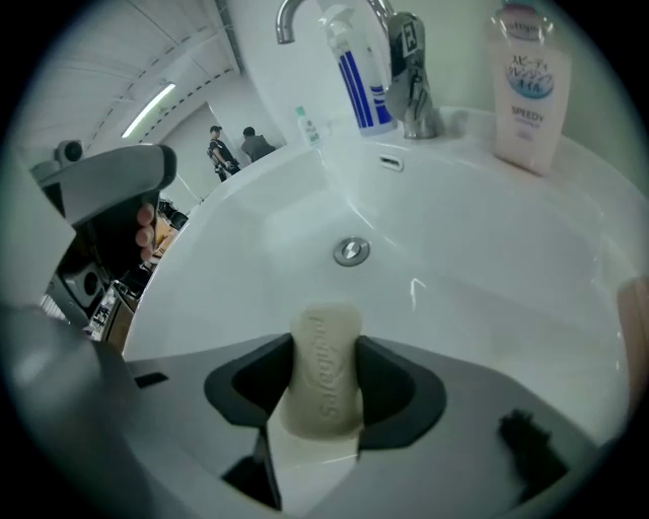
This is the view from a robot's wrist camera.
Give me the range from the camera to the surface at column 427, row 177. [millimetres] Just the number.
136
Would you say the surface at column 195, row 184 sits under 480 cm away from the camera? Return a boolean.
True
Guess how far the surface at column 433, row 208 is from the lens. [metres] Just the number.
0.145
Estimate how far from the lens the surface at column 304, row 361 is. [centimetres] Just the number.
8.4
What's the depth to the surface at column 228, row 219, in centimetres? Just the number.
35.9
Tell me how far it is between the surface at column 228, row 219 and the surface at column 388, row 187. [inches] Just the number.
15.1
